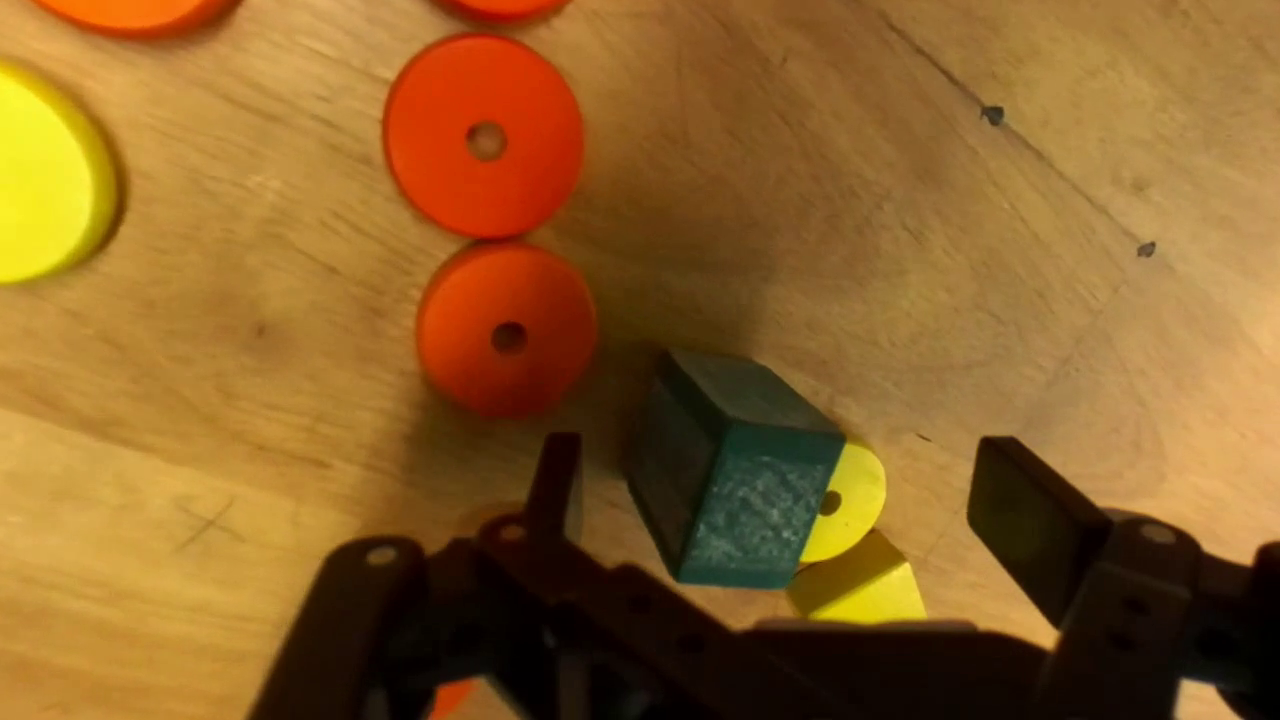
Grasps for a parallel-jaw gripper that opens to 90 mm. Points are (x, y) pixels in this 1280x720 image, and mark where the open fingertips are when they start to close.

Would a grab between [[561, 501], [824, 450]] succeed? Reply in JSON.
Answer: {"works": true}

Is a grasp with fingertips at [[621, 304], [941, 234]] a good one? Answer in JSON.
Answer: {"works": false, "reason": "misses"}

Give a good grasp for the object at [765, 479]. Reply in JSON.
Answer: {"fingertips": [[545, 455], [857, 372]]}

